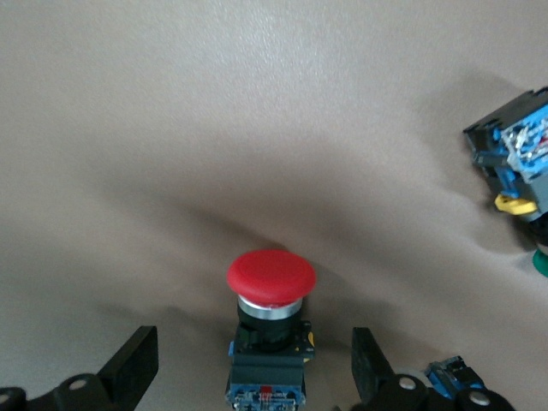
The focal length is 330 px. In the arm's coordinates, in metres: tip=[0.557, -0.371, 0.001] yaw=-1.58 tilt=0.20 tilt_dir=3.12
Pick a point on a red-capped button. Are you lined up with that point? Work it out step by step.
Red-capped button: at (271, 318)
Spot straight below the gripper: (255, 334)
Error right in the picture ≈ 0.009 m
Error up in the picture ≈ 0.023 m
Picture right, in the arm's axes = (cos(yaw), sin(yaw)) = (cos(-1.58), sin(-1.58)) = (-0.009, -1.000)
Picture up, in the arm's axes = (-sin(yaw), cos(yaw)) = (1.000, -0.009)
Move = error right × picture right + error up × picture up = 0.009 × (-0.009, -1.000) + 0.023 × (1.000, -0.009) = (0.023, -0.009) m
Target = tip + move = (0.557, -0.371) + (0.023, -0.009) = (0.580, -0.380) m
Length of the move = √(0.023² + (-0.009)²) = 0.025 m
Lined up (within 0.02 m)? 0.025 ≥ 0.02, so no
